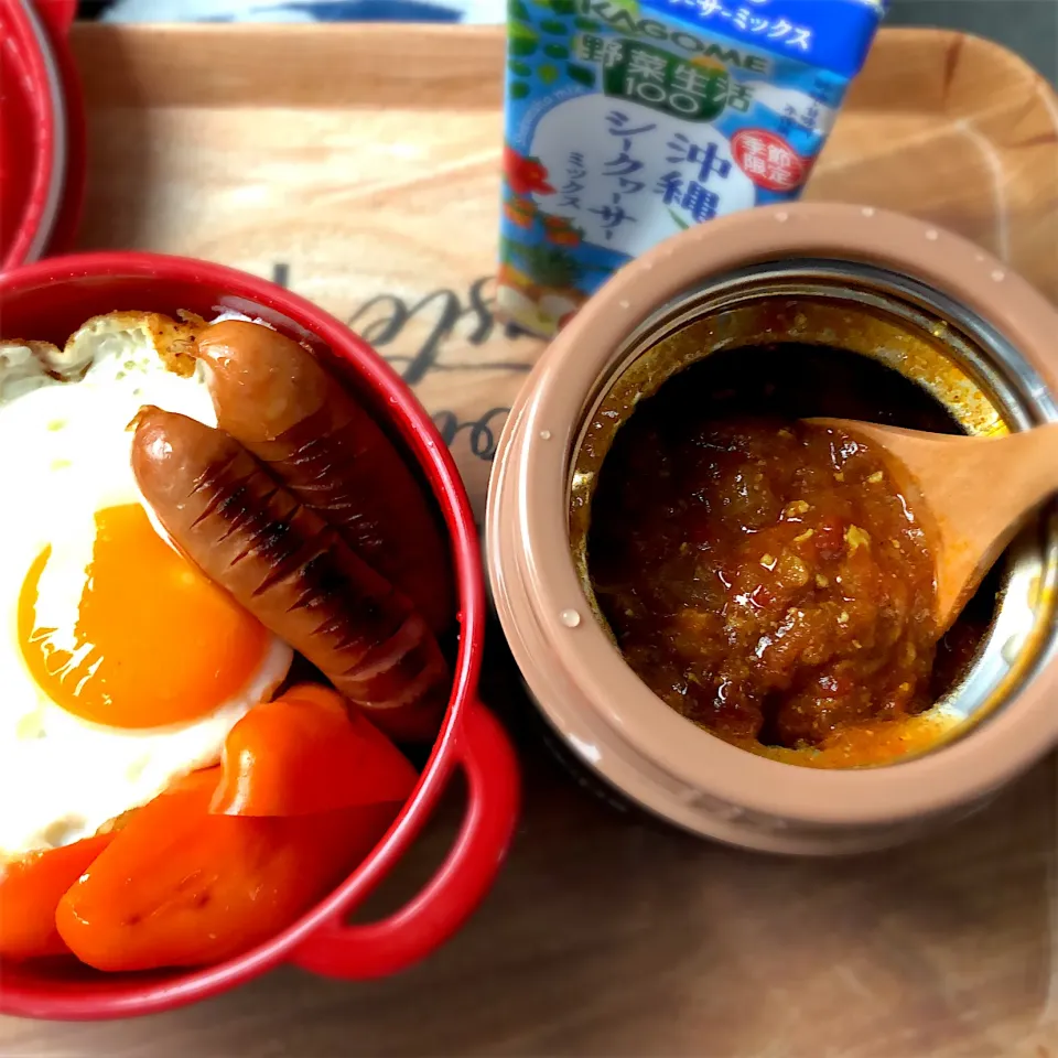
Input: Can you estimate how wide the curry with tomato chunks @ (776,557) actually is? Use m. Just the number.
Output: 0.069
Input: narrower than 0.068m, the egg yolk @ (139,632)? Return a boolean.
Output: true
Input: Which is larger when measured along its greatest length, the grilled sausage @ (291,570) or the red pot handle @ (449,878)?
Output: grilled sausage
